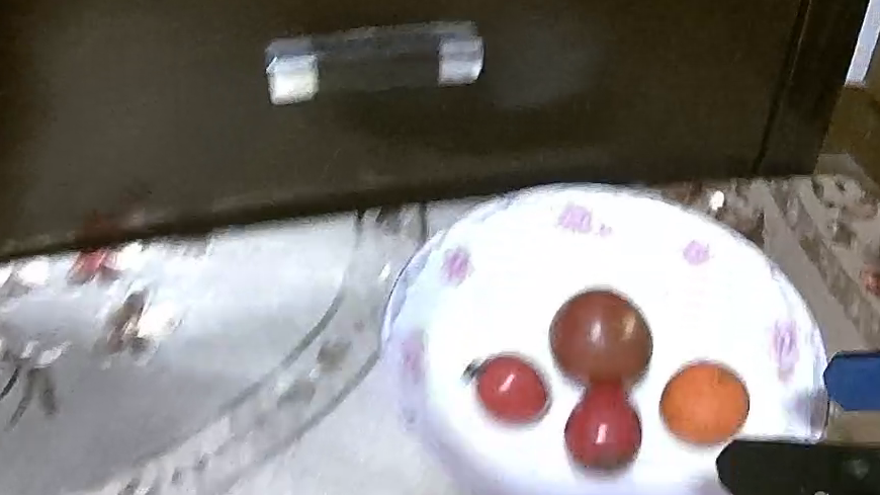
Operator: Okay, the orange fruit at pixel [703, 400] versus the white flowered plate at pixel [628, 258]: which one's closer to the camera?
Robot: The orange fruit.
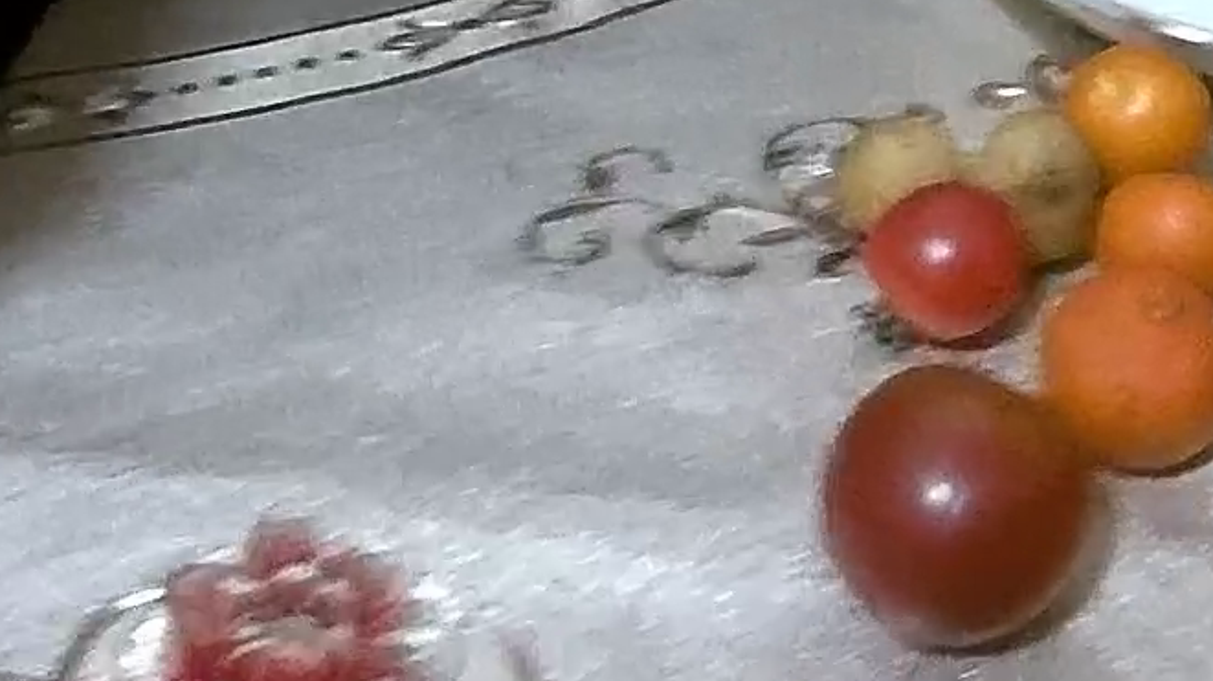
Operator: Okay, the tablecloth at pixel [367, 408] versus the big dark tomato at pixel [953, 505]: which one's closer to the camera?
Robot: The big dark tomato.
